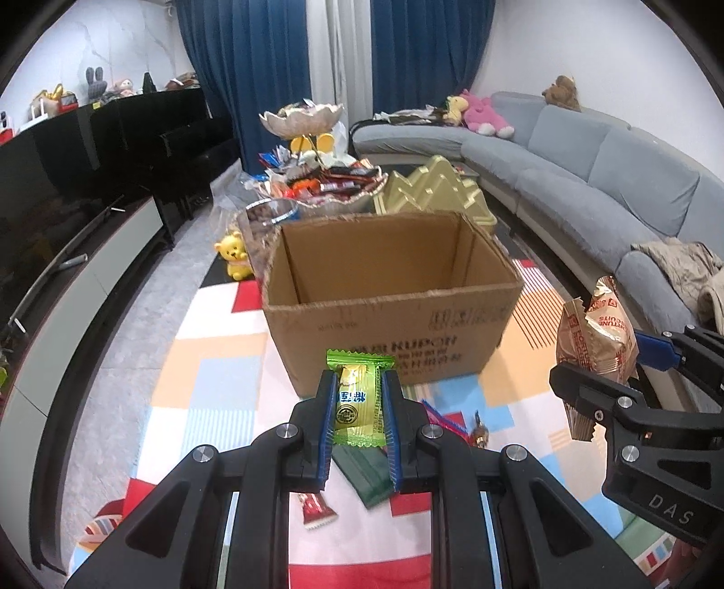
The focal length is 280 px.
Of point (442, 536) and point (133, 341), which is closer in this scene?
point (442, 536)

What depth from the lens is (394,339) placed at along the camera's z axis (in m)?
0.248

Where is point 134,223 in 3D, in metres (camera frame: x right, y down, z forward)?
(-1.193, -0.450, 1.068)

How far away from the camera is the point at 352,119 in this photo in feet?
7.116

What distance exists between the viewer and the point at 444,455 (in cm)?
6.6

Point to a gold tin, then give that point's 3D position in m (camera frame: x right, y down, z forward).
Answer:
(435, 190), at (0.120, -0.185, 0.401)

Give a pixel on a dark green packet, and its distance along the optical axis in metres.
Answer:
(369, 476), 0.239 metres

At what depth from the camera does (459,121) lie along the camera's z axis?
6.400 ft

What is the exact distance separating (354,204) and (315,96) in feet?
7.426

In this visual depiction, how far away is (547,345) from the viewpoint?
0.350 metres

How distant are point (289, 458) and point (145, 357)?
3.858 feet

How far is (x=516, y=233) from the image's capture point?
4.525 feet

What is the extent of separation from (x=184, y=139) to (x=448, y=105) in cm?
220.4

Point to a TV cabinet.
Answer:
(91, 254)

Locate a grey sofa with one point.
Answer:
[611,181]

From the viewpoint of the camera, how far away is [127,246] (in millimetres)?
1036

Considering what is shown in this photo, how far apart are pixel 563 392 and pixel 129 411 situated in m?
1.143

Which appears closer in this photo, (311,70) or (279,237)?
(279,237)

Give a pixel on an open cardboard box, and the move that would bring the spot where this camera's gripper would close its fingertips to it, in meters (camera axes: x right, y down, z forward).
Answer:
(394,317), offset (0.029, -0.027, 0.097)

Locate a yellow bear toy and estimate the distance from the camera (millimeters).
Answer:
(235, 258), 473 millimeters

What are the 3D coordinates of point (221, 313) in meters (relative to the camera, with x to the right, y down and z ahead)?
(-0.232, 0.009, 0.432)

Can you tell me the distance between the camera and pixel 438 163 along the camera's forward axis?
0.391 m

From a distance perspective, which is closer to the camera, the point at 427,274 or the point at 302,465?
the point at 302,465
